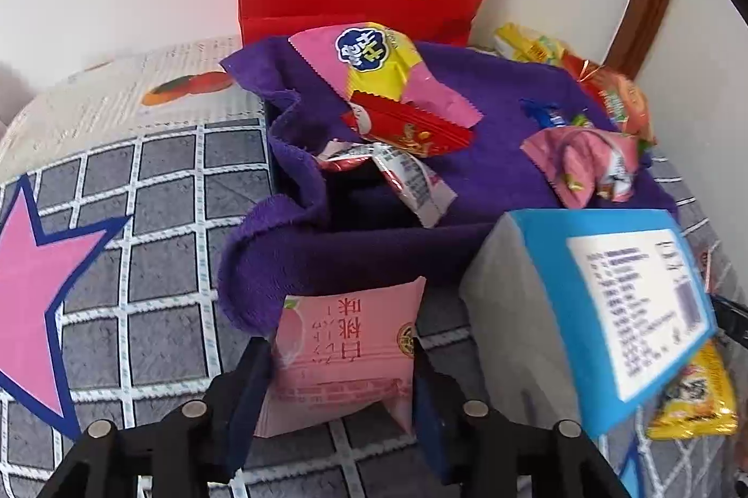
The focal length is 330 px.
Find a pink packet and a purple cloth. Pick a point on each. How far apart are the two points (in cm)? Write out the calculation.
Pink packet: pixel (343, 353), depth ≈ 10.6 cm
Purple cloth: pixel (322, 241), depth ≈ 11.5 cm
Offset in the image plane ≈ 3.8 cm
Depth offset = 11.5 − 10.6 = 0.9 cm
Straight-line distance = √(offset in the image plane² + depth offset²) = √(3.8² + 0.9²) = 3.9 cm
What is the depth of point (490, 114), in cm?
23.5
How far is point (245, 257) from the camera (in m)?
0.12
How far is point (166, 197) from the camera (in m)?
0.16
